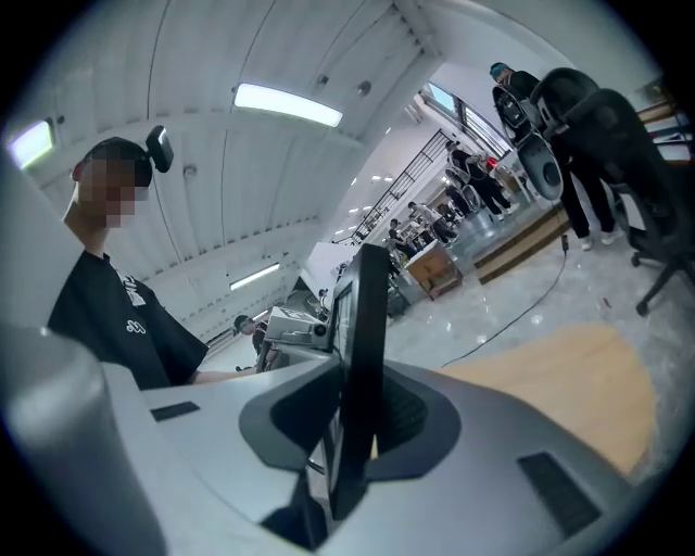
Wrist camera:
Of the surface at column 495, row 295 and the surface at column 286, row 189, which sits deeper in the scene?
The surface at column 286, row 189 sits farther back.
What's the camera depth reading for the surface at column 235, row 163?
Depth: 1.27 m.
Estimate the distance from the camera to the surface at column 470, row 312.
Around 1.47 m.
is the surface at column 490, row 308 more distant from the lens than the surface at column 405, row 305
nope
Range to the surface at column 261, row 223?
Somewhere near 2.34 m.
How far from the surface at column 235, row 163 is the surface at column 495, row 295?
Just about 2.96 m.
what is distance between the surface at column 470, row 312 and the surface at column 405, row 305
Best guess: 1.66 m.
